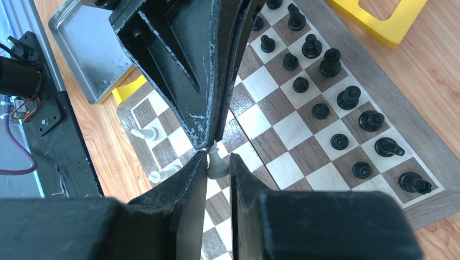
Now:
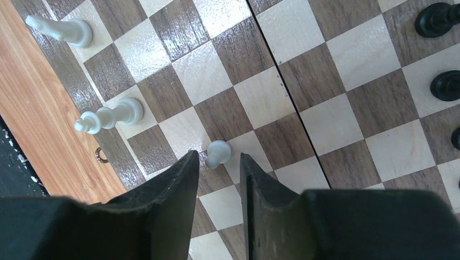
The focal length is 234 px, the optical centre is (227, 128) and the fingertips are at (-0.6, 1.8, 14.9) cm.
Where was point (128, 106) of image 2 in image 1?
[174, 169]
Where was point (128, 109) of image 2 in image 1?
[174, 171]
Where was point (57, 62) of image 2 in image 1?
[138, 150]
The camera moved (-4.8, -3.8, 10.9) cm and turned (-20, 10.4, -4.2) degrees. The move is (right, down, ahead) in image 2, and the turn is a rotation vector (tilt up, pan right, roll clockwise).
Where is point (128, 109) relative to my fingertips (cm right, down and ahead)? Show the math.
Same point in image 1: (174, 171)
Lens distortion: small
Corrected for the turn = (174, 171) rotated by (20, -10.4, 4.2) degrees = (126, 82)
Shift in y = 82 - 109 = -27 px
Pixels from centre = 82 - 128 = -46 px
Depth = (focal length · move down - pixels from centre · move ahead) / shift = (234 · (-3.8) - (-46) · 10.9) / (-27) = (-889.2 - (-501.4)) / (-27) = -387.8 / (-27) = 14.4 cm
Right of the camera = (x - centre x) · depth / focal length = (128 - 227) · 14.4 / 234 = -6.1 cm
Down from the camera = (y - centre y) · depth / focal length = (109 - 128) · 14.4 / 234 = -1.2 cm
Offset = (right, down, depth) - fingertips = (-6.1, -1.2, 14.4) - (-0.6, 1.8, 14.9) = (-5.5, -3.0, -0.5) cm
Would the fingertips close on that exact spot? no
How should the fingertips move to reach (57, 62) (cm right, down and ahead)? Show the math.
Same point in image 1: (138, 150)
Lens distortion: small, but the parallax is too slight for a reliable depth
Depth ≈ 16.7 cm
Right of the camera ≈ -12.3 cm
Down from the camera ≈ -4.8 cm
Offset = (right, down, depth) - fingertips = (-12.3, -4.8, 16.7) - (-0.6, 1.8, 14.9) = (-11.7, -6.6, 1.8) cm
Would the fingertips close on that exact spot? no
